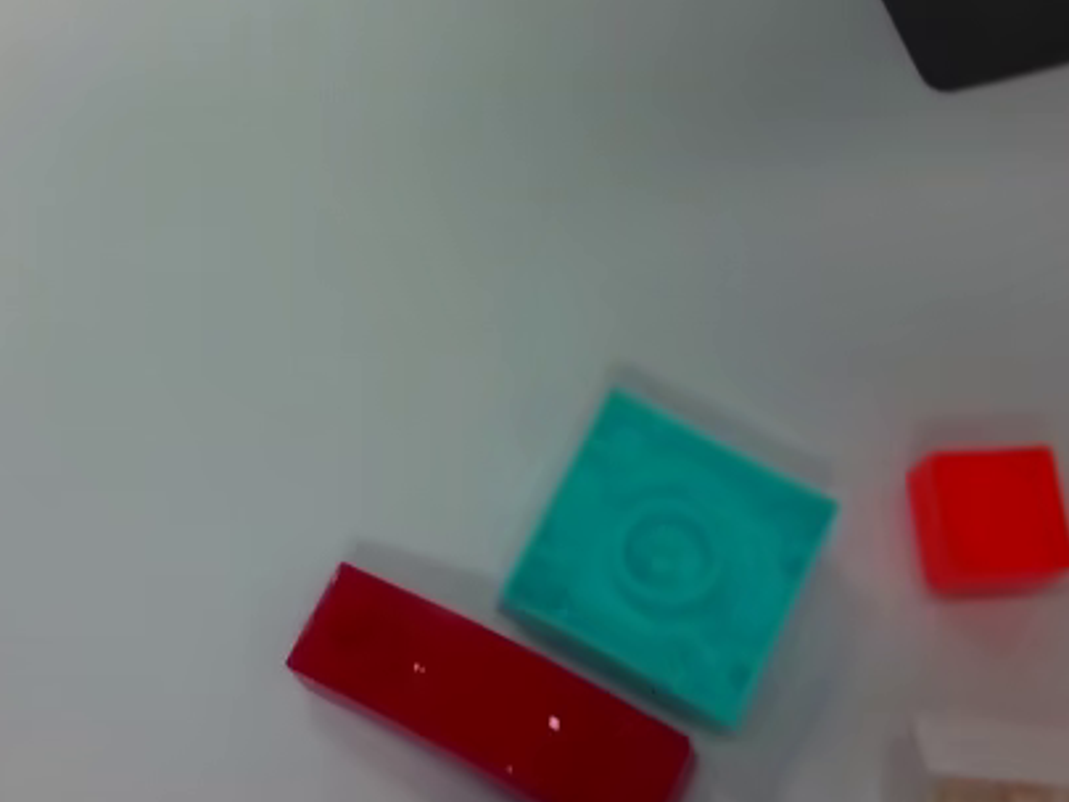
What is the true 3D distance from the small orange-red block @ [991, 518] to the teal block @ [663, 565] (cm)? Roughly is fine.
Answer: 4cm
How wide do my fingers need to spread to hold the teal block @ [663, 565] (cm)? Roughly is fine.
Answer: 3cm
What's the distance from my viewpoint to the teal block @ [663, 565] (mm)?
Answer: 198mm
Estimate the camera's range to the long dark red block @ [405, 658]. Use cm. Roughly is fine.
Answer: 19cm
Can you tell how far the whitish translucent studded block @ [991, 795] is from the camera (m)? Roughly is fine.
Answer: 0.19m
